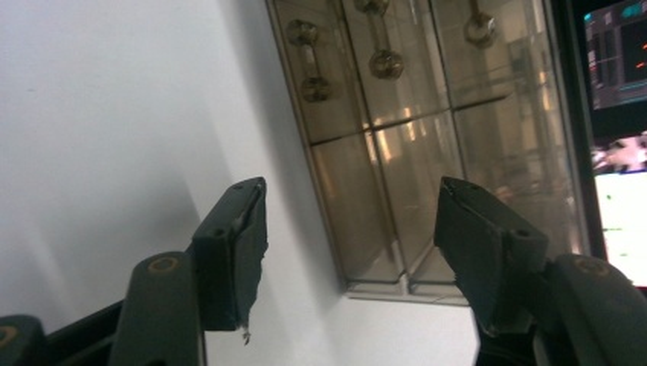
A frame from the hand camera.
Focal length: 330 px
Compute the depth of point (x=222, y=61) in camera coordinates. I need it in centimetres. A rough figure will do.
13 cm

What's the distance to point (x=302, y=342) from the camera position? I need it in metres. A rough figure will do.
0.15 m

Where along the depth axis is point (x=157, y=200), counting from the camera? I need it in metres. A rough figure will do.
0.11 m

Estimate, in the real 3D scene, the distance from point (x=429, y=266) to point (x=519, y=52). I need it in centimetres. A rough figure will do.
9 cm

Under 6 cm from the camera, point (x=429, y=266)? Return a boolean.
false

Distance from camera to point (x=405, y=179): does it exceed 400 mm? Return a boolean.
false

